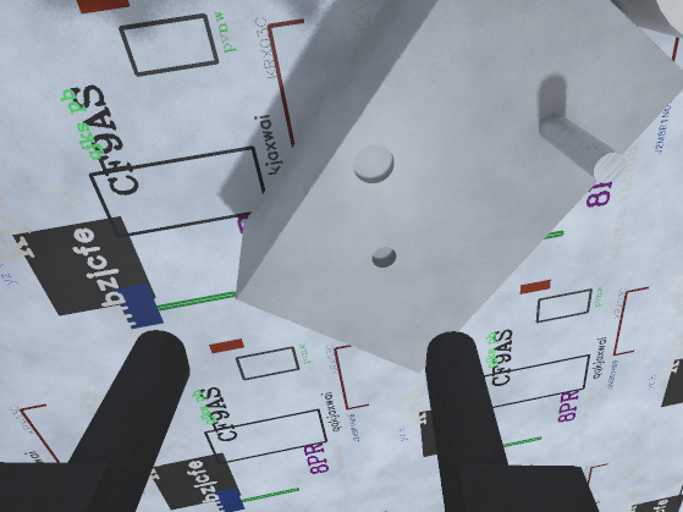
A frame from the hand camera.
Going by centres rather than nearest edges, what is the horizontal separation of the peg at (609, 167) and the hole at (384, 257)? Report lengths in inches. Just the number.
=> 4
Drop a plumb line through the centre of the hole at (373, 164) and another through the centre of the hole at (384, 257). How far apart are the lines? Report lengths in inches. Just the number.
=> 2
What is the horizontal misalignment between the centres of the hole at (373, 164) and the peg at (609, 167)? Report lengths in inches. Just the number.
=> 3
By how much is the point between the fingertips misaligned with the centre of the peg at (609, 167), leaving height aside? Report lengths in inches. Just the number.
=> 5
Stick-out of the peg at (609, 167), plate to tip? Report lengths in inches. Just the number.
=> 2
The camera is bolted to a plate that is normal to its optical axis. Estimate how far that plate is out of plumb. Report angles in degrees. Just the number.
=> 55
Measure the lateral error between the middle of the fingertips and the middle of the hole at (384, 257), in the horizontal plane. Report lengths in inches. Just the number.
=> 2
